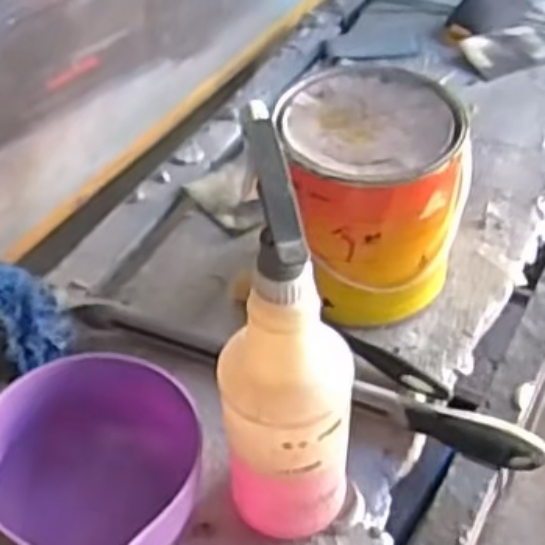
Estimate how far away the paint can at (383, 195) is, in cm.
76.5
